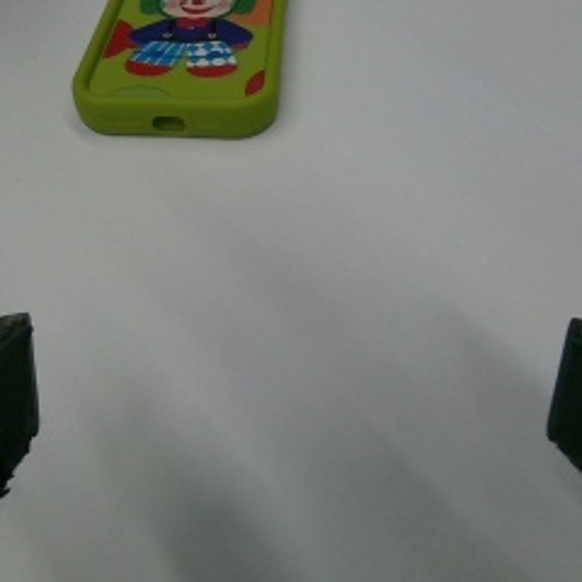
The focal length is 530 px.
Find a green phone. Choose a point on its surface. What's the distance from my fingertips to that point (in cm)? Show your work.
Where the fingertips would meet: at (281, 331), depth: about 11.2 cm
Green phone: at (185, 61), depth: about 19.7 cm
Ahead = object depth - fingertip depth = 19.7 - 11.2 = 8.5 cm
Right of the fingertips: about -2.9 cm
Down from the fingertips: about -9.5 cm
Straight-line distance = sqrt(ahead^2 + right^2 + down^2) = sqrt(8.5^2 + (-2.9)^2 + (-9.5)^2) = 13.1 cm
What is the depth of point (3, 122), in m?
0.20
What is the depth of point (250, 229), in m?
0.17
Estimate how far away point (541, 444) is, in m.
0.13
